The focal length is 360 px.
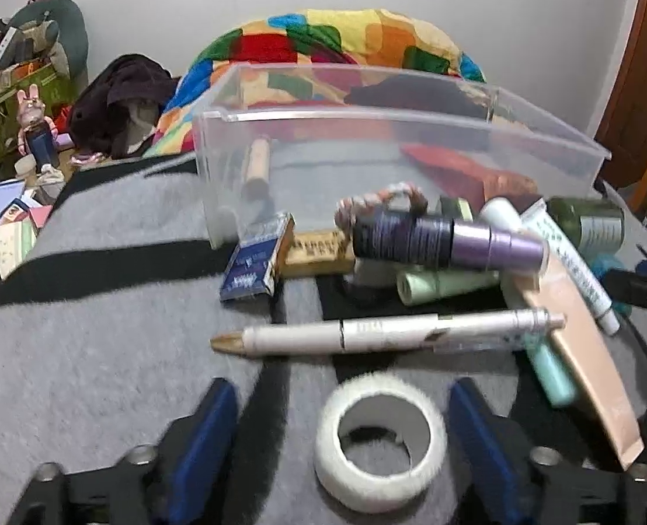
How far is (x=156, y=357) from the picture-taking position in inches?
5.24

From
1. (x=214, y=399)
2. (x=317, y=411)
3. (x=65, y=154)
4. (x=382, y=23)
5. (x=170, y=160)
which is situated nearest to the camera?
(x=214, y=399)

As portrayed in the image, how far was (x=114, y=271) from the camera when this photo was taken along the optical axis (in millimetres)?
170

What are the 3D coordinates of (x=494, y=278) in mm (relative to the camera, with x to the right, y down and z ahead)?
(85, 7, 164)

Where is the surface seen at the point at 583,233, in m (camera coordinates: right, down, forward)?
(0.153, -0.021, 0.172)

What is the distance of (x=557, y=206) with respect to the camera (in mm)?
184

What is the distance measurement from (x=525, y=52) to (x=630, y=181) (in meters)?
1.00

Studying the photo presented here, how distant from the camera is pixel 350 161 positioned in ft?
0.57

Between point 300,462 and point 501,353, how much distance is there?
0.317 ft

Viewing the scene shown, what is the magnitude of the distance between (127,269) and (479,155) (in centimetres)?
19.9

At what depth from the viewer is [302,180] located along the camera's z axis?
17.9 centimetres

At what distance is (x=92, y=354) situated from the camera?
130 mm

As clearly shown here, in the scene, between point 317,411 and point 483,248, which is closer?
point 317,411

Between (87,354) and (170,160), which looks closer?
(87,354)

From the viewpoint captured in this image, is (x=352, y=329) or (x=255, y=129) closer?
(x=352, y=329)

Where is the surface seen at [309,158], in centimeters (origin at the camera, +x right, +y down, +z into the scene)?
(-0.7, -5.1, 17.1)

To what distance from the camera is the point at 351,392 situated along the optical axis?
9.8cm

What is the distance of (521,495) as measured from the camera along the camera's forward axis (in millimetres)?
55

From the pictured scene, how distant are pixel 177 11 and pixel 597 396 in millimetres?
1875

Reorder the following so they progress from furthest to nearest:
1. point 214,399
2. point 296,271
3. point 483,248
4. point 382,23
point 382,23, point 296,271, point 483,248, point 214,399

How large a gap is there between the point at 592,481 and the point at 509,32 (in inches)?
84.95

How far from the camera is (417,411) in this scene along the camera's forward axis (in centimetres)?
9.4

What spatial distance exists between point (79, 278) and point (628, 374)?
0.29 meters
